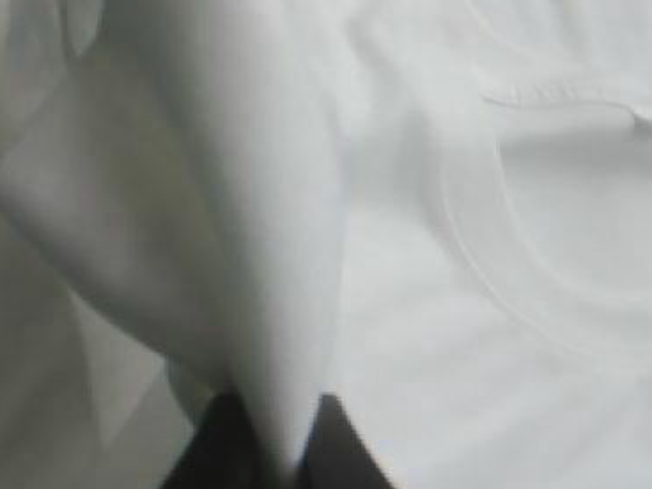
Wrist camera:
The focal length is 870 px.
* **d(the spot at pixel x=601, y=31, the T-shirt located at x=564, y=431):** 0.143 metres.
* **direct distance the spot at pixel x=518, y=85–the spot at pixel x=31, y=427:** 0.184 metres.
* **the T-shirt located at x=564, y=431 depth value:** 0.257 metres.
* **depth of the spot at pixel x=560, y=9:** 0.304 metres.
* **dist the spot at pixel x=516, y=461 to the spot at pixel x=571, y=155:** 0.102 metres.
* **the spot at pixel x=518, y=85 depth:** 0.280 metres.
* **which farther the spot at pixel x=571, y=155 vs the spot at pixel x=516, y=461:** The spot at pixel x=571, y=155.
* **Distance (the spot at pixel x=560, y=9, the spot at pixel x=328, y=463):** 0.246 metres.
